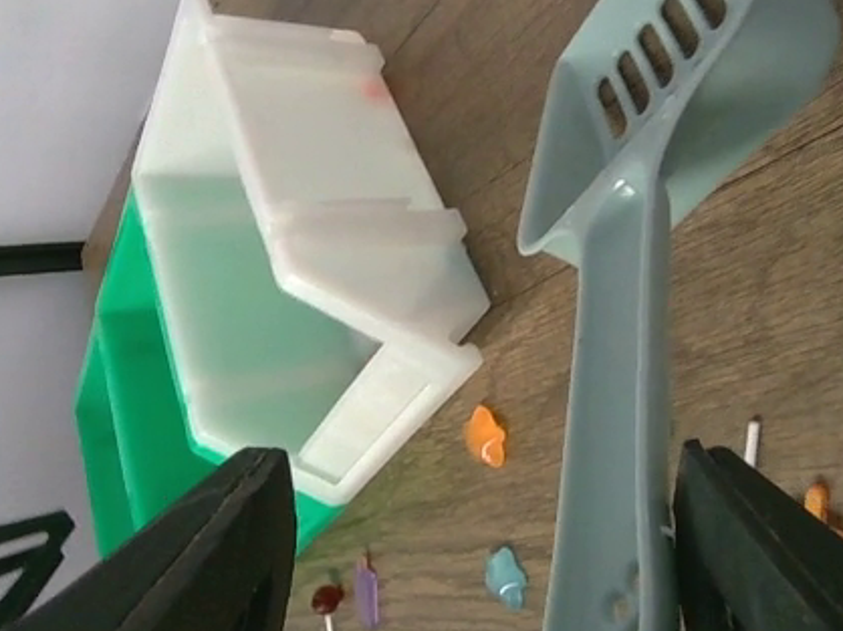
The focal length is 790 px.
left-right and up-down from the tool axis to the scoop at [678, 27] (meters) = right: 0.05 / up: 0.03
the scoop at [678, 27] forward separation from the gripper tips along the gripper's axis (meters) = 0.14
